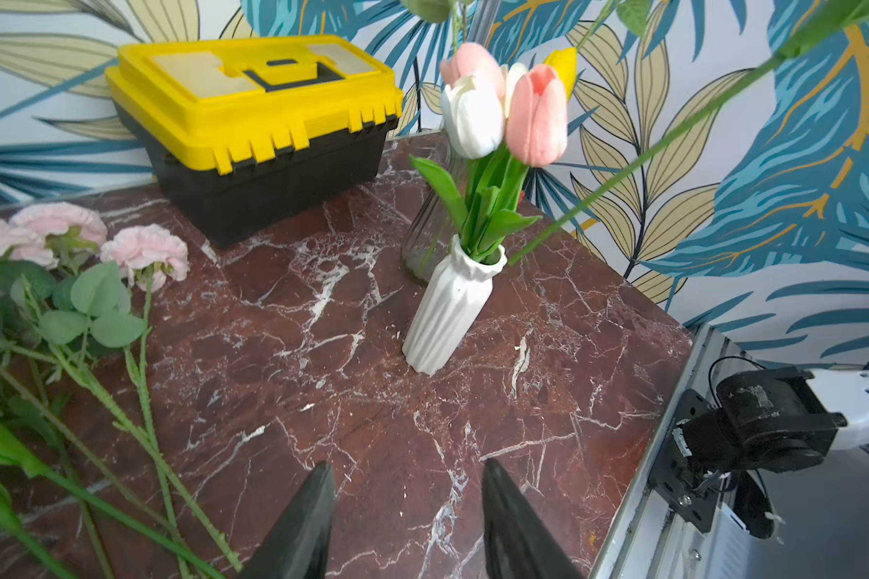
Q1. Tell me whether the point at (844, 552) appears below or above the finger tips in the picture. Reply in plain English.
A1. In the picture, the point at (844, 552) is below the finger tips.

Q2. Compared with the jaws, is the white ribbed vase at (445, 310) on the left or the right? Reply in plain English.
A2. With the gripper as reference, the white ribbed vase at (445, 310) sits to the right.

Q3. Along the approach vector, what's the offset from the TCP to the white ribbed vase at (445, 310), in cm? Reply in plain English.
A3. Moving straight along its axis, the tool tip reaches the level of the white ribbed vase at (445, 310) after 21.6 centimeters.

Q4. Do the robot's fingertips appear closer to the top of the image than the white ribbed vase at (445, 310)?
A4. No.

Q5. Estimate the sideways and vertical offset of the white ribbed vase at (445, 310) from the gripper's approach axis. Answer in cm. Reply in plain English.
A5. Aligning the claw with the white ribbed vase at (445, 310) in gripper coordinates takes 3.9 centimeters to the right and 7.7 centimeters down.

